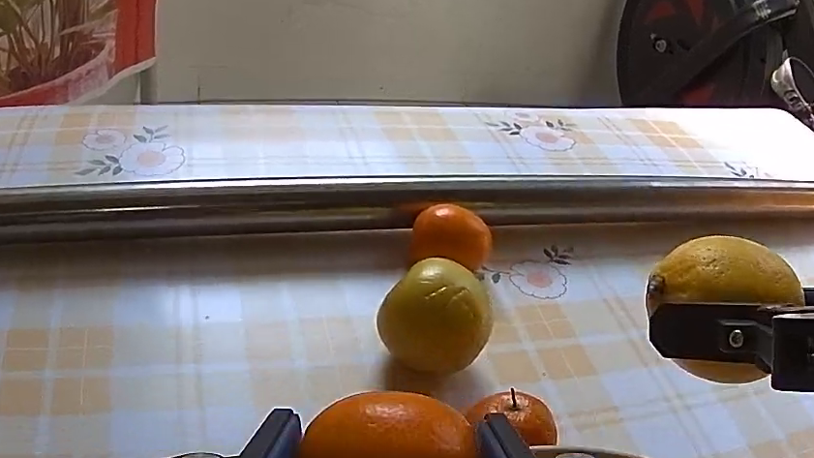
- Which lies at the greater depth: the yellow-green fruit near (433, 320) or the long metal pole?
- the long metal pole
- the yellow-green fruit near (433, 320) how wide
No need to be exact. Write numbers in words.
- four centimetres
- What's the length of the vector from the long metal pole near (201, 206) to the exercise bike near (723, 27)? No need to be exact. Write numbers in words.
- one hundred eleven centimetres
